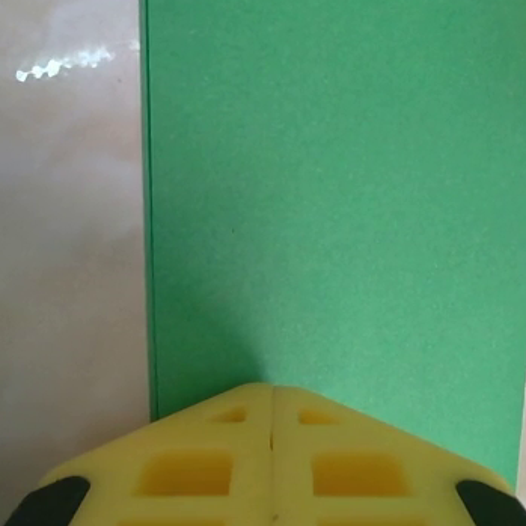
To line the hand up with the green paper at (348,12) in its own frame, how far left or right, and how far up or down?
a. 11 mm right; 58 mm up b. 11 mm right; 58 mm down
a
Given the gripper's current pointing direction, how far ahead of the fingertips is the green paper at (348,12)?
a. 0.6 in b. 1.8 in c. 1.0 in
c
